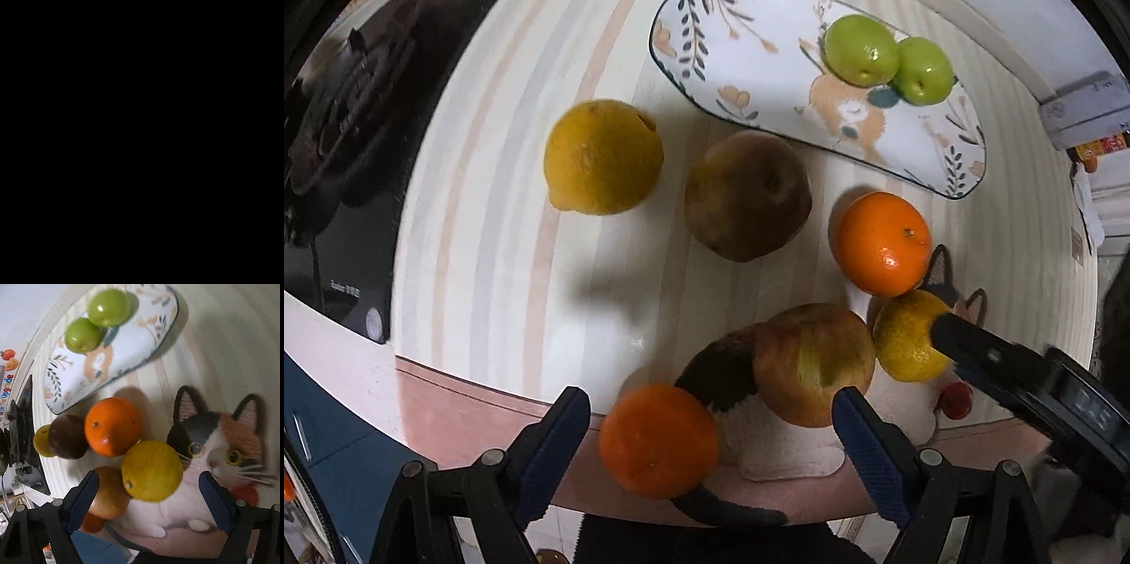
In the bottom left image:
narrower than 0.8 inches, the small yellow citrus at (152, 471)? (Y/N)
N
